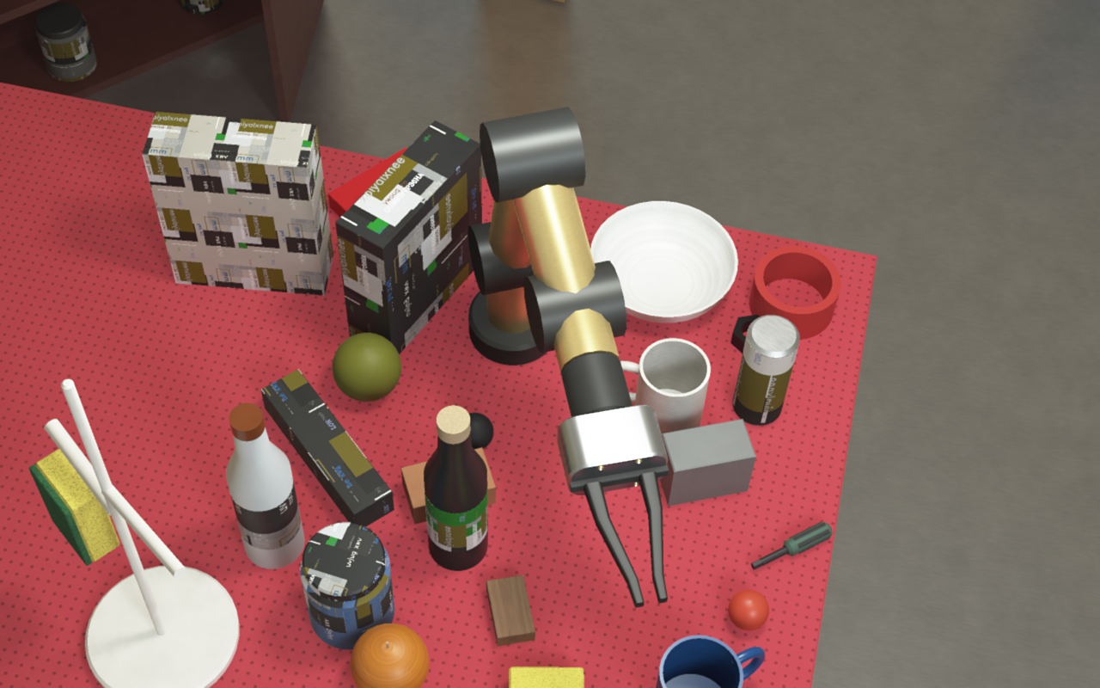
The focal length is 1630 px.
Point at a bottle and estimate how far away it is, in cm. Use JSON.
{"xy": [455, 494], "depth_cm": 150.6}
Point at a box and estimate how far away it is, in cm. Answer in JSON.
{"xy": [411, 236], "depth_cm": 165.2}
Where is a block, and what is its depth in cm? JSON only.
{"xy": [707, 462], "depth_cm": 162.1}
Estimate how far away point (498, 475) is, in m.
1.688
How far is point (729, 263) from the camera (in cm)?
181.6
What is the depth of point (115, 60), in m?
2.852
